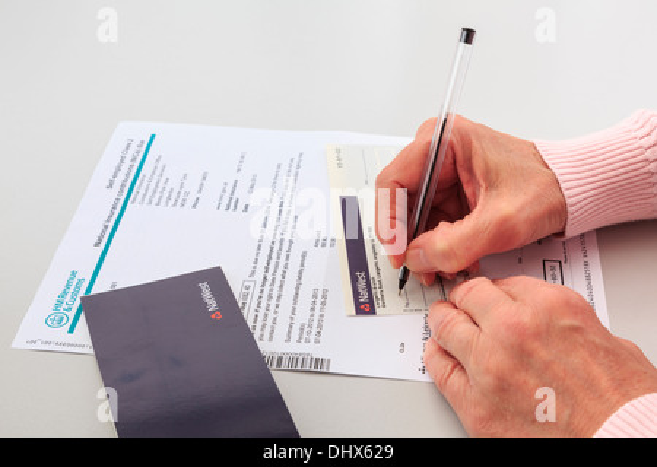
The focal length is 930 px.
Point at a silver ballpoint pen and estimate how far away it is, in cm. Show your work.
Location: (440, 145)
Endpoints: (399, 294), (469, 28)
Size in the image = √((469 − 399)² + (294 − 28)²) = 275 px
Real size ≈ 14.0 cm
Depth = focal length × real size / size in the image = 930 × 14.0 / 275 = 47.3 cm
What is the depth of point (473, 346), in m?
0.445
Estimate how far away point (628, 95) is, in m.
0.634
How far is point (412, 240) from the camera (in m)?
0.500
